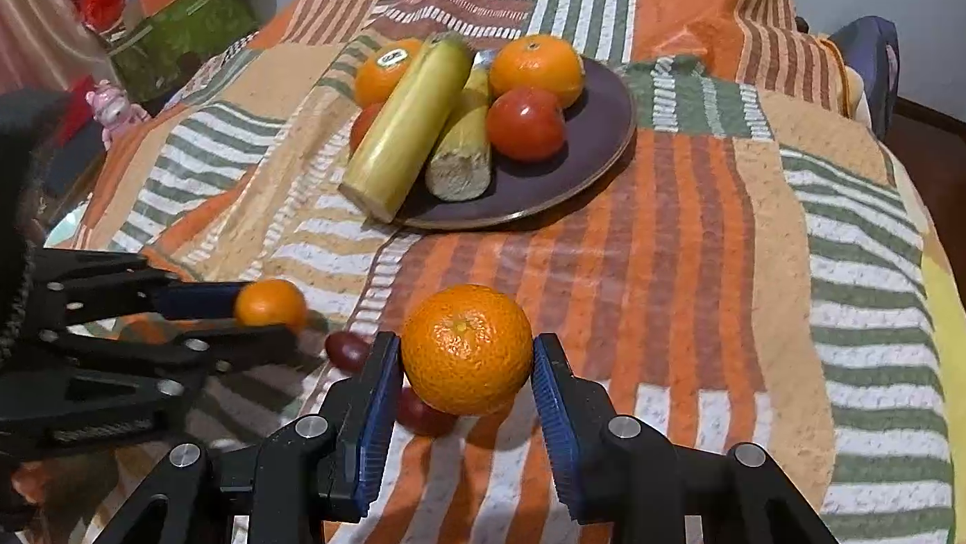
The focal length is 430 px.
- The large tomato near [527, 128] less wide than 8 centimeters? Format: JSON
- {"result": true}
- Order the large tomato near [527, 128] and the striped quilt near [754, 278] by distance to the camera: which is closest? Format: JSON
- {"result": "striped quilt"}
